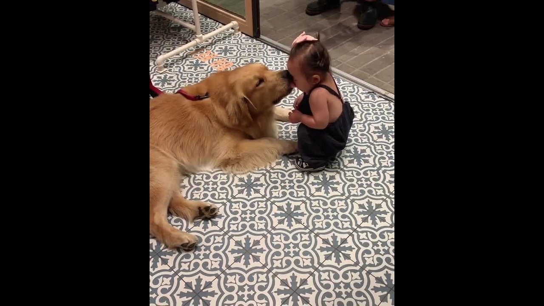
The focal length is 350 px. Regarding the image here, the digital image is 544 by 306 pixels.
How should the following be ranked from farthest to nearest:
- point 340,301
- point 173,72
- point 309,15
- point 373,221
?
point 309,15 → point 173,72 → point 373,221 → point 340,301

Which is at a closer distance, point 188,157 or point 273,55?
point 188,157

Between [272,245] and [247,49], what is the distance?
2023 millimetres

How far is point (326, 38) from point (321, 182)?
1.89 meters

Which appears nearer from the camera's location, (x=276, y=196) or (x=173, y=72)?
(x=276, y=196)

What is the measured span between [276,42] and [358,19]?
38.1 inches

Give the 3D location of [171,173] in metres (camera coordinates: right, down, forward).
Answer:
(-0.53, 0.11, 1.85)

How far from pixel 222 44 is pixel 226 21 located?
0.42 metres

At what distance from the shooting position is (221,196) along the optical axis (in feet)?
6.32

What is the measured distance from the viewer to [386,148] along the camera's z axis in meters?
2.14

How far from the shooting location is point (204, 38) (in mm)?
3168

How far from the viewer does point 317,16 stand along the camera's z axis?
3736 mm

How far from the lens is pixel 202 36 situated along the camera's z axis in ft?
10.4

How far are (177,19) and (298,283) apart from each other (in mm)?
2890

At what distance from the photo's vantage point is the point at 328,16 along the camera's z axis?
3742 millimetres

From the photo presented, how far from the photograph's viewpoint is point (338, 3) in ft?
12.8

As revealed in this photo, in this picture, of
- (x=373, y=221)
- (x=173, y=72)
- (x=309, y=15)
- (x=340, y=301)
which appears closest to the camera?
(x=340, y=301)

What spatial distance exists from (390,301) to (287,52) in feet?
7.33

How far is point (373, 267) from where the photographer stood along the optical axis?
61.5 inches

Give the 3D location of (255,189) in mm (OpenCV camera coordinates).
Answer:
(-93, 202, 1953)

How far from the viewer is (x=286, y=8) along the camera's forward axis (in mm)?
3896

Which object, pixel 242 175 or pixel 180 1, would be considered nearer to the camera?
pixel 242 175

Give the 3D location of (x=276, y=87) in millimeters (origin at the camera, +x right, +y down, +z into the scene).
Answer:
(24, -356, 1916)
